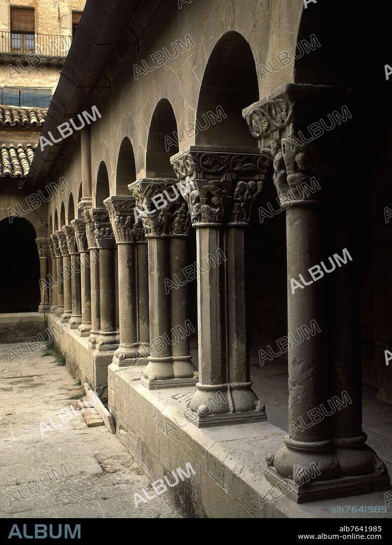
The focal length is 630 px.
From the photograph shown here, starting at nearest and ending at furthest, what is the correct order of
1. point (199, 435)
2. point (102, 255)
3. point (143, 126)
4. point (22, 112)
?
point (199, 435), point (143, 126), point (102, 255), point (22, 112)

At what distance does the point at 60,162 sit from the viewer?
590 inches

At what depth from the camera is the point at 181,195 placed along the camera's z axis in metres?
6.78

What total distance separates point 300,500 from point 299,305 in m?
1.01

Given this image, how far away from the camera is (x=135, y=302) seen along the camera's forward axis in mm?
8547

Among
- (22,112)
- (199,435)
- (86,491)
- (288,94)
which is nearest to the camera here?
(288,94)

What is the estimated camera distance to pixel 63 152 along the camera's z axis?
14.0 m

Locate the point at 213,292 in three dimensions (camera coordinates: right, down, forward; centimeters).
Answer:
(14, 16, 508)

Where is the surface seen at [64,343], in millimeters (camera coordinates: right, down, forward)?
(-2999, 1633, 14438)

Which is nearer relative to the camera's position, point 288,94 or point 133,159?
point 288,94

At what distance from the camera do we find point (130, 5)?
6.23 metres

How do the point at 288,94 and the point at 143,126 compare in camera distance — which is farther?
the point at 143,126

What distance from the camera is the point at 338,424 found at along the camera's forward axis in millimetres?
3434

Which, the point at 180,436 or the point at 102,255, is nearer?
the point at 180,436

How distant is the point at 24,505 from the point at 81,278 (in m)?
8.10

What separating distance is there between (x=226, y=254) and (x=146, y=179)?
6.43 feet

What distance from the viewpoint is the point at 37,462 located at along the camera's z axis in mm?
6809

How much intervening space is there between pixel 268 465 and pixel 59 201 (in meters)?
13.6

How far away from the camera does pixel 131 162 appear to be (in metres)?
8.43

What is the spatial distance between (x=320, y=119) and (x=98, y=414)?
655 cm

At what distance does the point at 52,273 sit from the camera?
19094 mm

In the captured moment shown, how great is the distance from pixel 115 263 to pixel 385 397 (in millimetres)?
4976

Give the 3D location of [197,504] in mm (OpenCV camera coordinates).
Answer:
(8, 1723, 4680)
